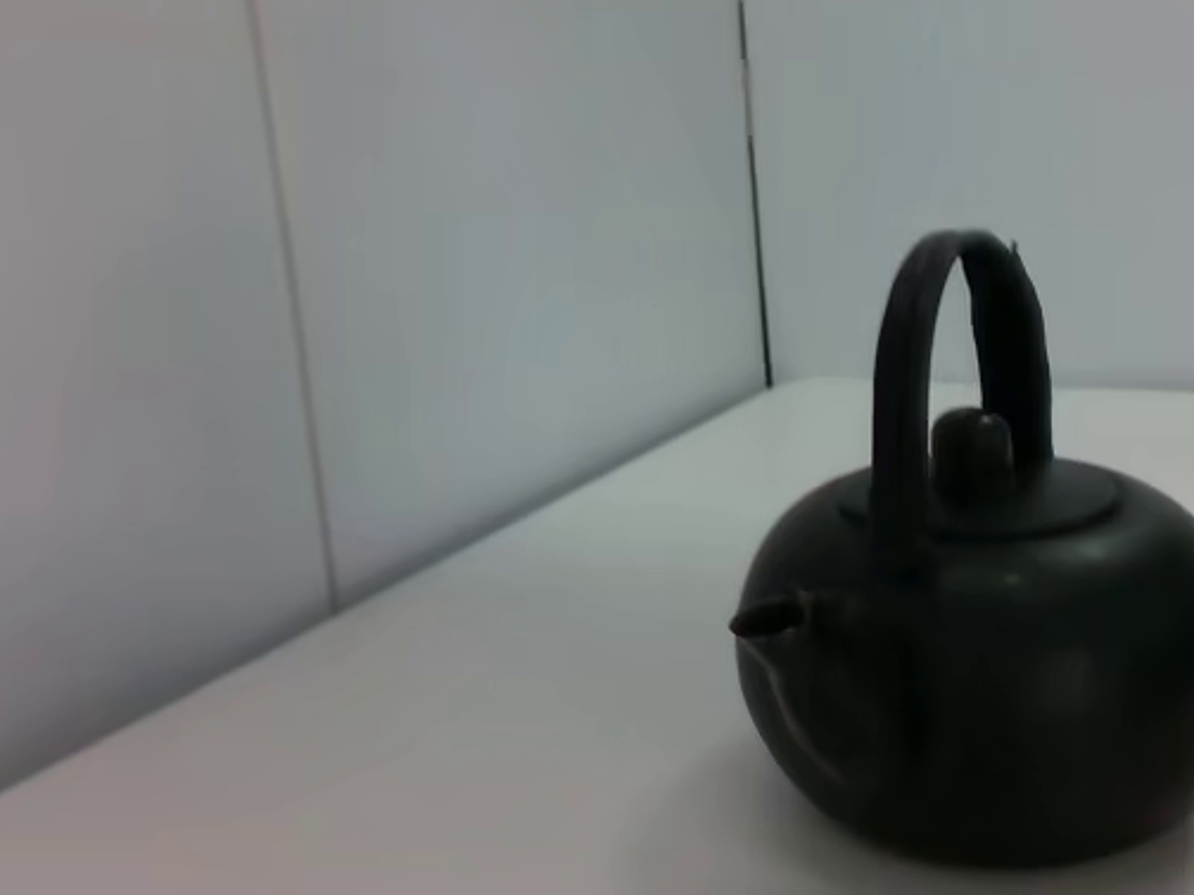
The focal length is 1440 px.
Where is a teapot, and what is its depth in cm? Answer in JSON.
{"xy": [1002, 673], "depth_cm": 34.2}
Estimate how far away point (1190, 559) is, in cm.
36.4
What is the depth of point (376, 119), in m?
0.64
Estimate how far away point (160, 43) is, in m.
0.54
